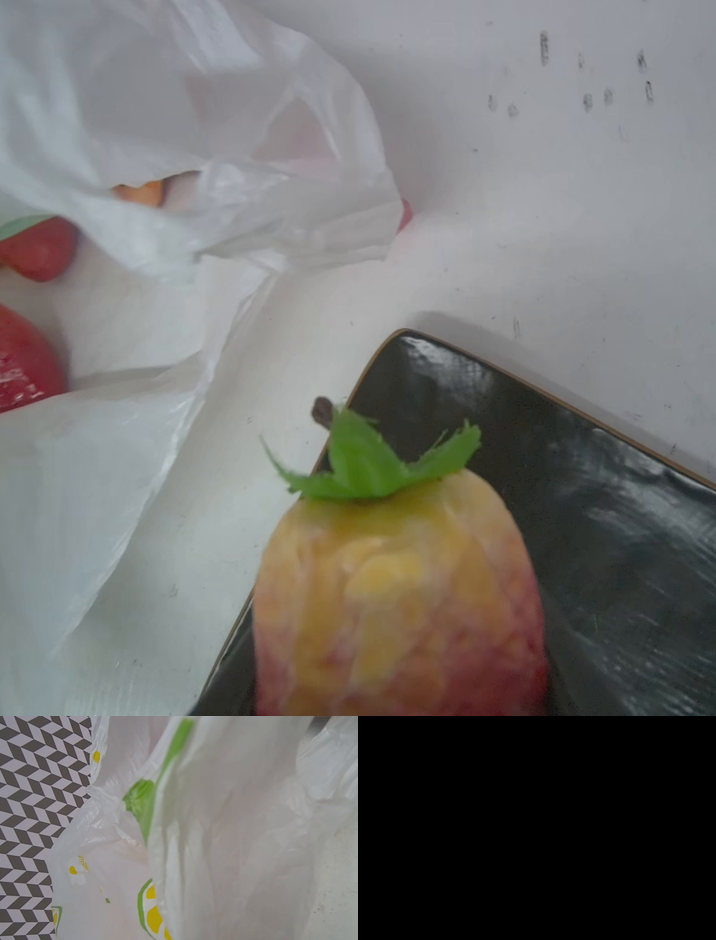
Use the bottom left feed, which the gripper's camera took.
How far is the surface at (342,900) from where the picture was taken? Answer: 14 centimeters
What is the depth value of the surface at (13,735)? Answer: 45 centimeters
Estimate the camera's range to the surface at (29,902). Answer: 47 centimeters
How much distance separates the camera from the surface at (20,854)? Answer: 46 centimeters
Tell me the distance from the viewpoint to the surface at (60,728). Answer: 50 centimeters
Measure how far the surface at (13,735) and the surface at (20,854) are from each other. Answer: 22 centimeters
Let me know the depth of the surface at (84,747). Answer: 53 centimeters
Is the surface at (64,790) less than 90 centimeters from the camera? True or false? Answer: true
